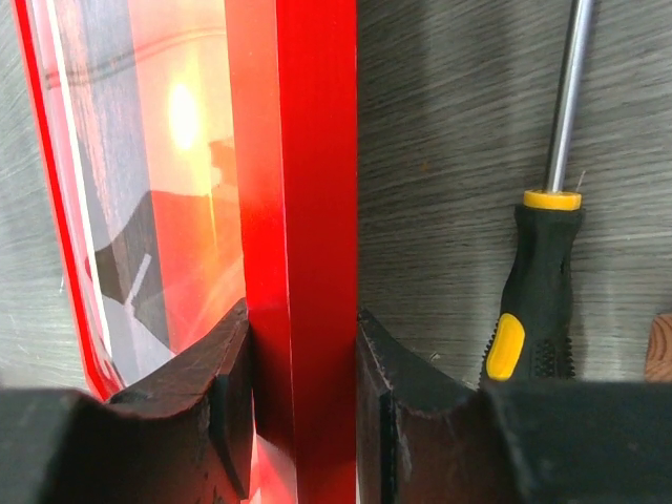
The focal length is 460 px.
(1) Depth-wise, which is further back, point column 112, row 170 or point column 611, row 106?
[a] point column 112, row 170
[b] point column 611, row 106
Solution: a
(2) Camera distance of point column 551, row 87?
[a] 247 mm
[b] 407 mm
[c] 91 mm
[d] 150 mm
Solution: d
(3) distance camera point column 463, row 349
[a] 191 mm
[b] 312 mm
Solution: a
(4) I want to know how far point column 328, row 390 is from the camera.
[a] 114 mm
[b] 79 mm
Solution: a
